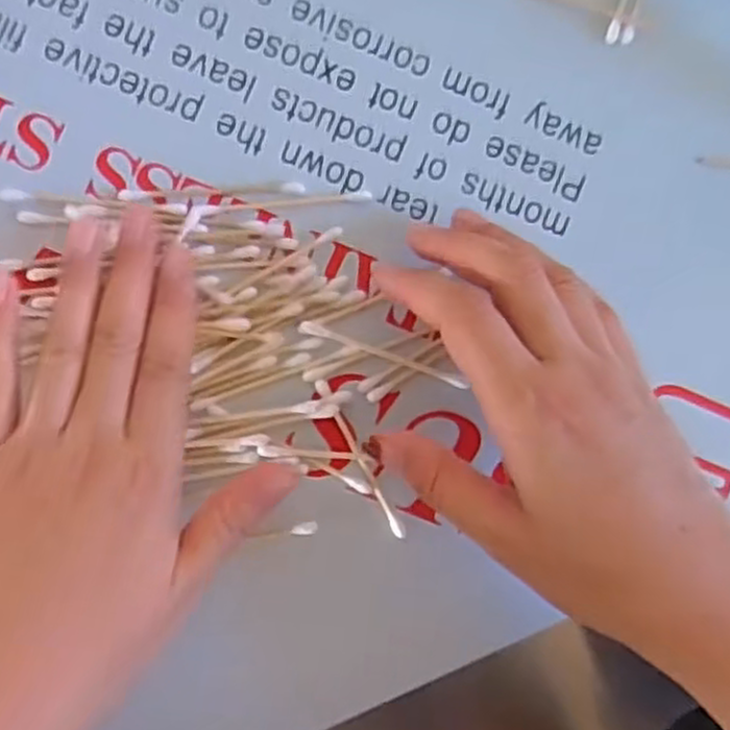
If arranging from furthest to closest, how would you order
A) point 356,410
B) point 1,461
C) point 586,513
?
point 356,410 > point 1,461 > point 586,513

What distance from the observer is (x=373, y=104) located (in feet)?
1.09

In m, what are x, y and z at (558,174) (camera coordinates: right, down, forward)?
(0.081, -0.080, 0.337)

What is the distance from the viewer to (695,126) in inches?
13.29

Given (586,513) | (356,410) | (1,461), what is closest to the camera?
(586,513)

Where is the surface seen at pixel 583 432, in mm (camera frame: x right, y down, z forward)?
(69, 21, 255)

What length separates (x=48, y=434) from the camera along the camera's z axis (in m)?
0.28

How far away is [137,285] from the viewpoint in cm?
30.3

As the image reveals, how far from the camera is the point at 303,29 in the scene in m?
0.33

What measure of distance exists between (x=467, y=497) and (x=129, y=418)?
0.12 meters

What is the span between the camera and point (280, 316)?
320 millimetres

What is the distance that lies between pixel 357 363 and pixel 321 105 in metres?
0.11

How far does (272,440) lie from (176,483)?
47 mm

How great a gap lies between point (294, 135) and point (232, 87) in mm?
31

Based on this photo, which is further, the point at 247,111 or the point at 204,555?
the point at 247,111

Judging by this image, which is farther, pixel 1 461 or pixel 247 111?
pixel 247 111

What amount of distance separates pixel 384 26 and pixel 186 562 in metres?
0.23

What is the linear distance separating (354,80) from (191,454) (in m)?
0.16

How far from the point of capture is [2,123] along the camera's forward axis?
32.0 centimetres

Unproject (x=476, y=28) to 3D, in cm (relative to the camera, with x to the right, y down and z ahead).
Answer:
(4.6, -14.0, 33.5)

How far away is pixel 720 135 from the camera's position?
338 mm

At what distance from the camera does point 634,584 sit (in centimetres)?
24.6

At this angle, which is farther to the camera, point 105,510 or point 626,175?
point 626,175
